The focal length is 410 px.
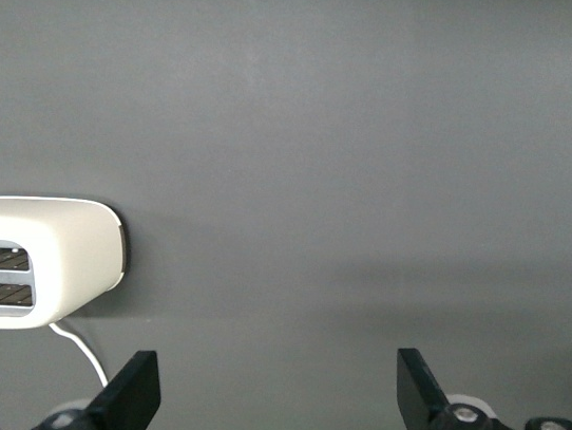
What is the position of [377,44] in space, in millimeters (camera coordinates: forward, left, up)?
(533, -120, 223)

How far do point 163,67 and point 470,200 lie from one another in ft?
1.506

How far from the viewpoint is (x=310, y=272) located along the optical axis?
23.32 inches

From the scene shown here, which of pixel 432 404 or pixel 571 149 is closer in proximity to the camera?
pixel 432 404

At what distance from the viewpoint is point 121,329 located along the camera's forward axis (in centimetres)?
63.8

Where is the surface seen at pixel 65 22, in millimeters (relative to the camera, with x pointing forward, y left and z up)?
(571, 299, 261)

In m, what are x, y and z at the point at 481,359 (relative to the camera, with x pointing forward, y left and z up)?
(0.587, -0.291, -0.215)

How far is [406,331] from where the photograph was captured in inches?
23.30

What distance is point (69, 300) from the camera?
0.490 meters

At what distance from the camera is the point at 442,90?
53.3cm

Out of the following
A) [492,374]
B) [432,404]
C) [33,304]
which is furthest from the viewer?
[492,374]

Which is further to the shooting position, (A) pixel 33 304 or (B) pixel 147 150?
(B) pixel 147 150

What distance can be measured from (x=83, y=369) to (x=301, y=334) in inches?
13.85

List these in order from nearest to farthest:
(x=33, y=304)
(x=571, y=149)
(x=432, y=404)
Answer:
(x=432, y=404), (x=33, y=304), (x=571, y=149)

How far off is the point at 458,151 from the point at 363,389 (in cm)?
37.7

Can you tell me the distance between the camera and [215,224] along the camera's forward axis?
1.953ft

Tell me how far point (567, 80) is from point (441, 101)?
16.3 centimetres

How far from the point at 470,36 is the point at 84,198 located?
57.8 centimetres

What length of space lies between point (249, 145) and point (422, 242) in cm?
27.8

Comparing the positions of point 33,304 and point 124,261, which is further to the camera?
point 124,261

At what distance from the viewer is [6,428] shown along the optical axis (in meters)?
0.687

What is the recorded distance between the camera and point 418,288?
1.903ft

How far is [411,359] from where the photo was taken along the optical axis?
0.134 metres
